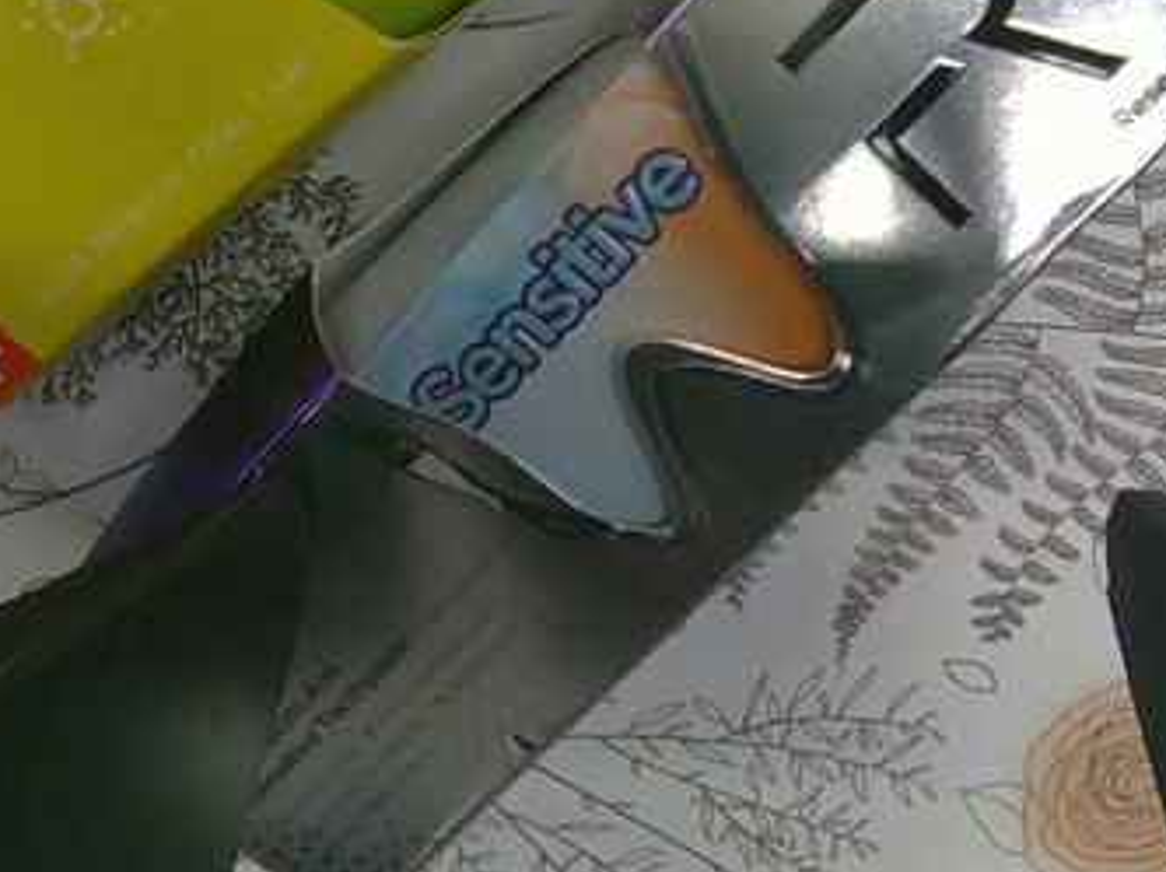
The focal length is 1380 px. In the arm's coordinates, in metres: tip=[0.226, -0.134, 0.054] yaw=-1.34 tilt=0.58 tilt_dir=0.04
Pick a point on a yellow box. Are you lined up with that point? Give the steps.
Yellow box: at (92, 64)
Spot straight below the gripper: (702, 521)
Offset right in the picture ≈ -0.059 m
Offset up in the picture ≈ 0.049 m
Picture right, in the arm's axes = (cos(yaw), sin(yaw)) = (cos(-1.34), sin(-1.34)) = (0.229, -0.973)
Picture up, in the arm's axes = (-sin(yaw), cos(yaw)) = (0.973, 0.229)
Move = offset right · picture right + offset up · picture up = -0.059 · (0.229, -0.973) + 0.049 · (0.973, 0.229) = (0.034, 0.069) m
New position = tip + move = (0.226, -0.134) + (0.034, 0.069) = (0.260, -0.065) m
Length of the move = √(0.034² + 0.069²) = 0.077 m
Lined up (within 0.02 m)? 0.077 ≥ 0.02, so no
